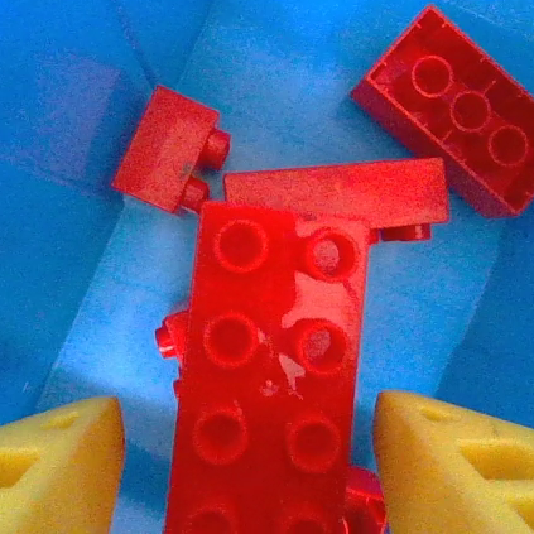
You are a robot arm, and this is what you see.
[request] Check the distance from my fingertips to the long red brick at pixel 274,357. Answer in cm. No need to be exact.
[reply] 2
